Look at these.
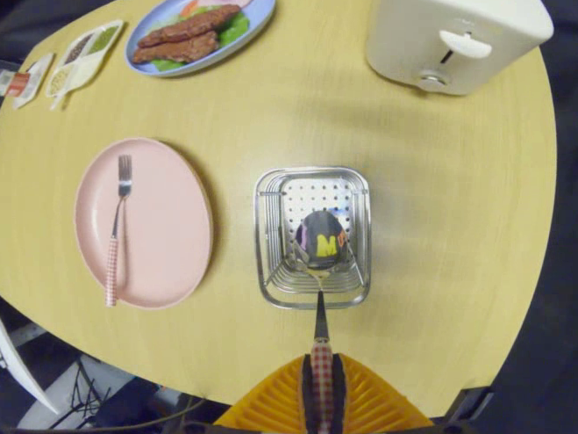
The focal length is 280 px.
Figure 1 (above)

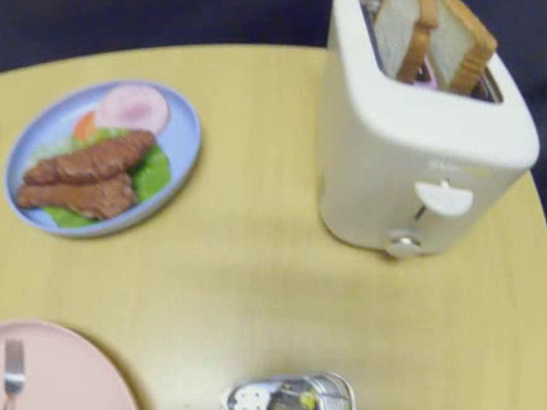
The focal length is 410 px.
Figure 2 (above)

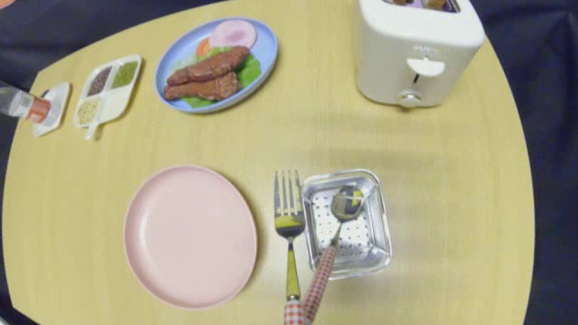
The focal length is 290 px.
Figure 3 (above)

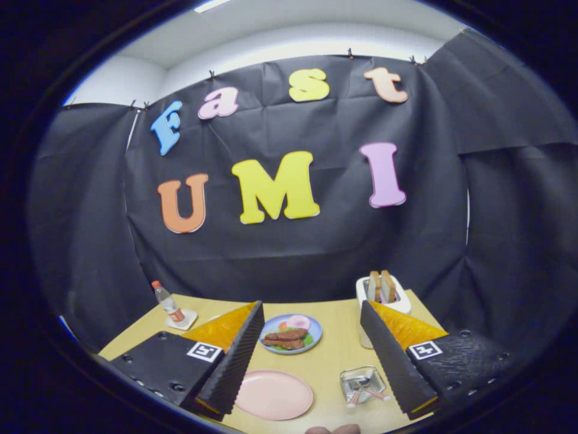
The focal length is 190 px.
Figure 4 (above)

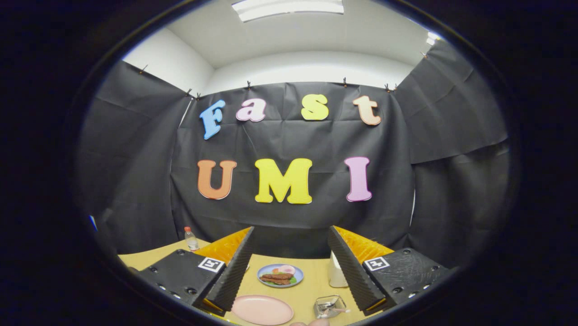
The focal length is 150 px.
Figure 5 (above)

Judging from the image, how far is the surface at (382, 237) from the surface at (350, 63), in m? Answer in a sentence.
Measured point to point, the surface at (382, 237) and the surface at (350, 63) are 1.943 m apart.

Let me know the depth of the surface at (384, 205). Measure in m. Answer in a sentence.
From the lens, the surface at (384, 205) is about 0.724 m away.

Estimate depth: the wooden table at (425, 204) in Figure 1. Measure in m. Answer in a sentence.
The depth of the wooden table at (425, 204) in Figure 1 is 0.259 m.

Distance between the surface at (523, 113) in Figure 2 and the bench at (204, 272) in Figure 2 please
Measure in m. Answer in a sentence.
The 3D distance between the surface at (523, 113) in Figure 2 and the bench at (204, 272) in Figure 2 comes to 0.290 m.

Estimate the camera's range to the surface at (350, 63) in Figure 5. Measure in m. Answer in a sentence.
Looking through the camera, the surface at (350, 63) in Figure 5 is about 1.169 m away.

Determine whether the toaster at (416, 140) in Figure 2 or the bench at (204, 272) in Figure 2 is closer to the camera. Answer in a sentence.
Of the toaster at (416, 140) in Figure 2 and the bench at (204, 272) in Figure 2, the camera is closer to the toaster.

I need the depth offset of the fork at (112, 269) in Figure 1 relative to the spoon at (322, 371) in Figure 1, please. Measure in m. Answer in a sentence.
The depth of the fork at (112, 269) in Figure 1 minus the depth of the spoon at (322, 371) in Figure 1 comes out to 0.176 m.

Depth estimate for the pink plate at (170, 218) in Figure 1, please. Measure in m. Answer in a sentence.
The pink plate at (170, 218) in Figure 1 sits 0.292 m from the camera.

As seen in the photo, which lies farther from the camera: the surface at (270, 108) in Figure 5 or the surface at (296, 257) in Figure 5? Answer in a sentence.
As for the surface at (270, 108) in Figure 5 and the surface at (296, 257) in Figure 5, the farther away is the surface at (270, 108) in Figure 5.

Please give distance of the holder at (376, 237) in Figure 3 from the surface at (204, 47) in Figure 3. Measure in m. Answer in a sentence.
In the real scene, the holder at (376, 237) in Figure 3 and the surface at (204, 47) in Figure 3 are separated by 0.427 m, point to point.

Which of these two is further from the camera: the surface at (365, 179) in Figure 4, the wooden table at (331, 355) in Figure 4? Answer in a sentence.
Comparing the surface at (365, 179) in Figure 4 with the wooden table at (331, 355) in Figure 4, the object at greater depth is the surface at (365, 179) in Figure 4.

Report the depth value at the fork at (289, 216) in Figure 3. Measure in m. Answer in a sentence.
The range from the camera to the fork at (289, 216) in Figure 3 is 0.193 m.

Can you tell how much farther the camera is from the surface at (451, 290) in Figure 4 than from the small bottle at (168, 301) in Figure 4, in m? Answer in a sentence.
The depth offset of the surface at (451, 290) in Figure 4 relative to the small bottle at (168, 301) in Figure 4 is 0.117 m.

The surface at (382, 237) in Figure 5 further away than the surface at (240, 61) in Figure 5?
no

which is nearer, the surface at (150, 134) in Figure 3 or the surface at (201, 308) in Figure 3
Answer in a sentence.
Measured from the camera, the closer of the surface at (150, 134) in Figure 3 and the surface at (201, 308) in Figure 3 is the surface at (201, 308) in Figure 3.

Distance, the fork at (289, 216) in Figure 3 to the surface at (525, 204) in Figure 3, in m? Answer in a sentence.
distance from the fork at (289, 216) in Figure 3 to the surface at (525, 204) in Figure 3 is roughly 0.349 m

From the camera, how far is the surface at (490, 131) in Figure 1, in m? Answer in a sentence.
The surface at (490, 131) in Figure 1 appears at a camera distance of 0.244 m.

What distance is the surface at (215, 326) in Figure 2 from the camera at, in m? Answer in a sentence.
The range from the camera to the surface at (215, 326) in Figure 2 is 0.307 m.

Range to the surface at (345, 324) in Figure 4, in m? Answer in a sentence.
The camera sees the surface at (345, 324) in Figure 4 at a depth of 0.499 m.

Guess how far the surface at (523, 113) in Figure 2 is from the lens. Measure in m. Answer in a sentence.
From the lens, the surface at (523, 113) in Figure 2 is about 0.228 m away.

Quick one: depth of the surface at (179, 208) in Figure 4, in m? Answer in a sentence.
The surface at (179, 208) in Figure 4 has a depth from the camera of 0.843 m.

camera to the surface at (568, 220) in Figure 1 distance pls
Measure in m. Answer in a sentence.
Looking through the camera, the surface at (568, 220) in Figure 1 is about 0.219 m away.

